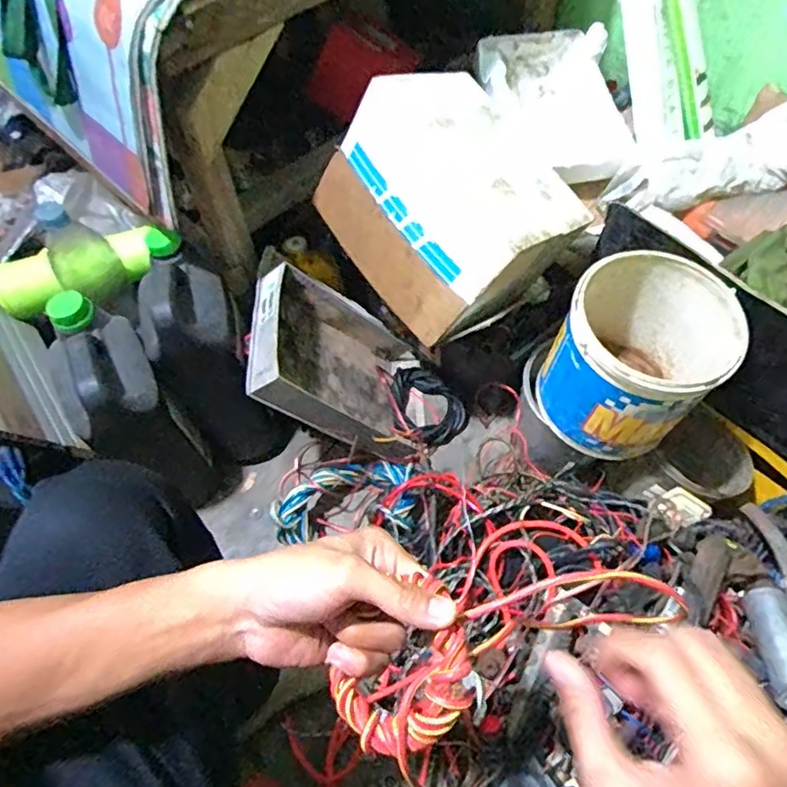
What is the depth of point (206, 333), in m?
0.79
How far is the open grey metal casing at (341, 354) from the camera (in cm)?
89.4
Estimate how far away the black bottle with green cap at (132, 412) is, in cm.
82.2
